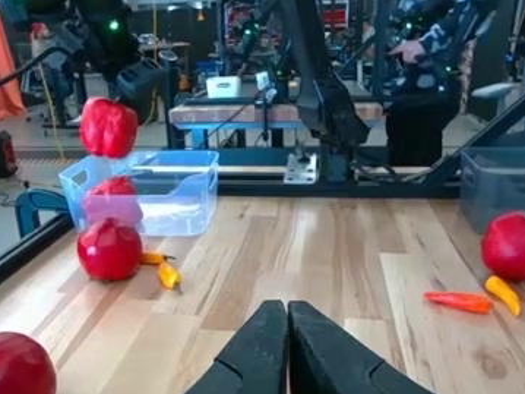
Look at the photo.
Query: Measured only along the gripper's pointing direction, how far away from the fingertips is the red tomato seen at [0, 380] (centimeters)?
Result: 14.6 centimeters
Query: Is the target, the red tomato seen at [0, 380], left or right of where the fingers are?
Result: left
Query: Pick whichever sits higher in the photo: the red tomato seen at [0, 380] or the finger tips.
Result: the finger tips
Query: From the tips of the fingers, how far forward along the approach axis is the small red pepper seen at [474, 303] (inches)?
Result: 11.1 inches
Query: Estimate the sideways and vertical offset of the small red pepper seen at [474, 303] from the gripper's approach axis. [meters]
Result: right by 0.194 meters, down by 0.140 meters
